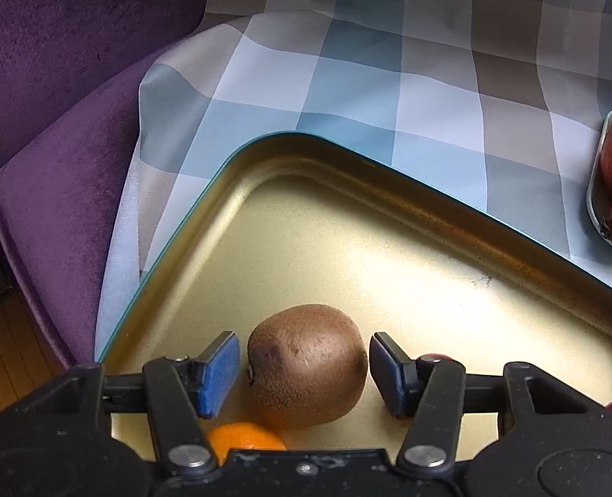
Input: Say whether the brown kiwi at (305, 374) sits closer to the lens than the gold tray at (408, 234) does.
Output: yes
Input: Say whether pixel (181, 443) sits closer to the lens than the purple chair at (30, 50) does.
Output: yes
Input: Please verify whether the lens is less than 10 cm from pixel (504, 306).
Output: no
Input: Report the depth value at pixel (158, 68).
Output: I'd estimate 22.9 cm.
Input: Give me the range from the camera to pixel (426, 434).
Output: It's about 6.7 cm away.
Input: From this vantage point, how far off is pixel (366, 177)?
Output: Roughly 22.0 cm from the viewpoint.
